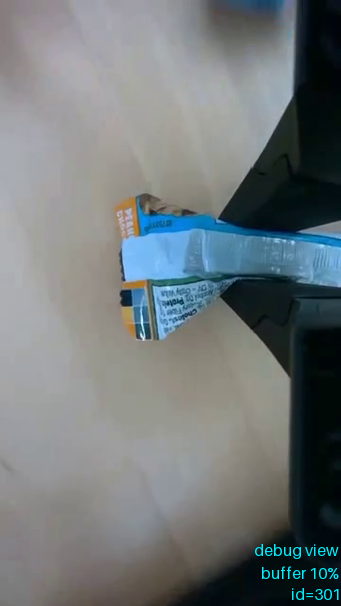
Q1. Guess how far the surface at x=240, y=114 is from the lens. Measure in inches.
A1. 4.9 inches

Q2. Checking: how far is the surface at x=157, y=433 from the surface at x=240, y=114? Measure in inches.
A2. 5.2 inches

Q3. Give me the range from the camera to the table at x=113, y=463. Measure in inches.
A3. 4.5 inches

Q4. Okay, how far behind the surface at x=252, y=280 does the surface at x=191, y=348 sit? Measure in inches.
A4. 1.3 inches

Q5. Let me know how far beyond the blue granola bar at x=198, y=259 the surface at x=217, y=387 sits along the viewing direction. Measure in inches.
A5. 1.5 inches

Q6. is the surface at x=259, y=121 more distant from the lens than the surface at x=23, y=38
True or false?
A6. true

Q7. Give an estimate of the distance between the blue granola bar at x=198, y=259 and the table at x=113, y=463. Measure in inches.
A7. 3.3 inches

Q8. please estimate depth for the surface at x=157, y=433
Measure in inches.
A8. 4.6 inches

